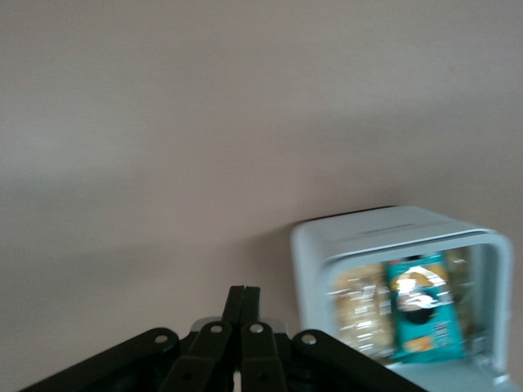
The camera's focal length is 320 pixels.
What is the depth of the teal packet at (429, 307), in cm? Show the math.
Real size: about 4.9 cm
Opposite edges: (392, 311), (453, 305)
Size in pixels = sqrt((453 - 392)^2 + (311 - 305)^2) = 61 px
Depth = focal length * real size / size in pixels = 320 * 4.9 / 61 = 25.7 cm
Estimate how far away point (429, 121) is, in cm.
32.8
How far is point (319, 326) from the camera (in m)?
0.23
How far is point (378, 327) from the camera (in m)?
0.26
